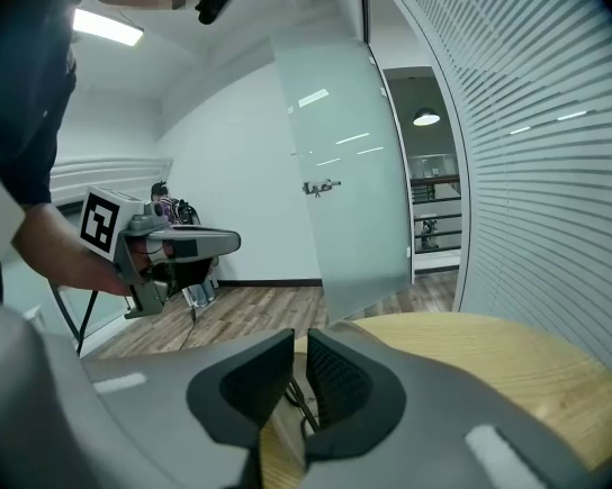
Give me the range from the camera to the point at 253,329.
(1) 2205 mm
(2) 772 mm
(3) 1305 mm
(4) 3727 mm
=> 3
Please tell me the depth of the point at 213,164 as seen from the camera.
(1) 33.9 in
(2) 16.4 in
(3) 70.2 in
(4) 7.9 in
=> 3
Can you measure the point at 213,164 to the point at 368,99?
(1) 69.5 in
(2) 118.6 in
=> 1
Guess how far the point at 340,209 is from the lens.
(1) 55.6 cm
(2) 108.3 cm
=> 2
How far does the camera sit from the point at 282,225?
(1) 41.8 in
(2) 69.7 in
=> 2
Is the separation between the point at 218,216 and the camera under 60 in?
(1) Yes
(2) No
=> 2
